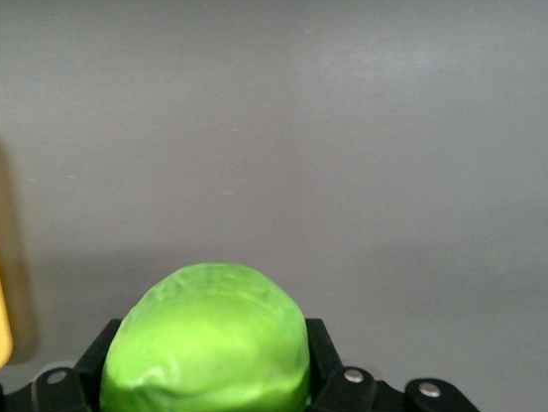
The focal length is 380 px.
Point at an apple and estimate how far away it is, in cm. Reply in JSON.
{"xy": [206, 356], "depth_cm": 10.6}
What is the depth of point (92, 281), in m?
0.41
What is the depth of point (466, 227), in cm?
37.8
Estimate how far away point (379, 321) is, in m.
0.40
